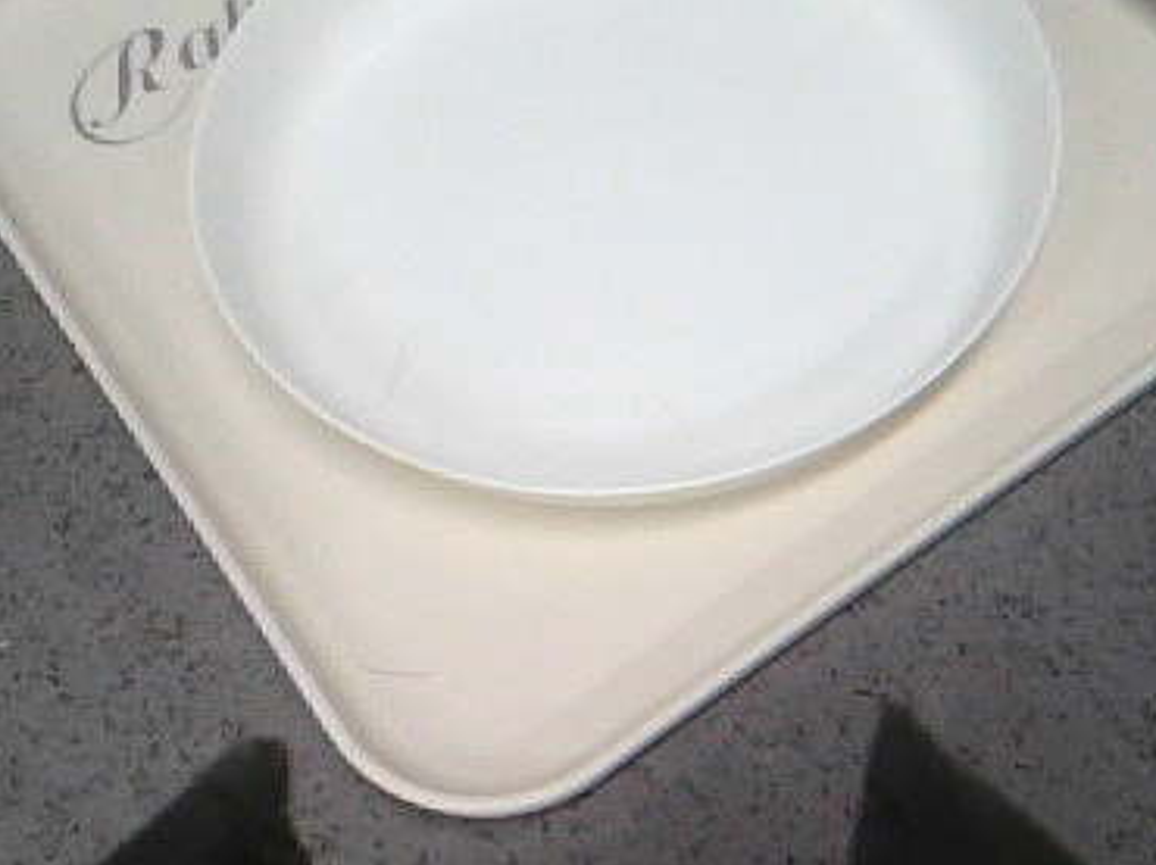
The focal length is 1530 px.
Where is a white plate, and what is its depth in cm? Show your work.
Position in the image: (626, 160)
Endpoints: (195, 162), (1054, 162)
Apparent size = 1054 − 195 = 859 px
Physical size ≈ 18.1 cm
Depth = focal length × physical size / apparent size = 1530 × 18.1 / 859 = 32.2 cm
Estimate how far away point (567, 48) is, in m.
0.359
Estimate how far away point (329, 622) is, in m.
0.294
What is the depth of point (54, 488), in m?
0.318
